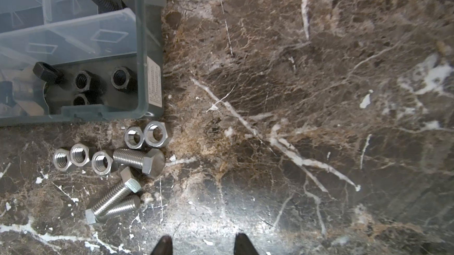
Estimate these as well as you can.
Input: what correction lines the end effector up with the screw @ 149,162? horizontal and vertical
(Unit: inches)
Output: 1.9 inches to the left / 0.1 inches up
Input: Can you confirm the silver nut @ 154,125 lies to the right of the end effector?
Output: nope
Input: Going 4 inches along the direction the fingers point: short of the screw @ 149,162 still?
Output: nope
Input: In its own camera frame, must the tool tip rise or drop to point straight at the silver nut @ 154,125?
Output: up
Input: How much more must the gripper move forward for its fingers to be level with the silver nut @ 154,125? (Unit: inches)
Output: 3.9 inches
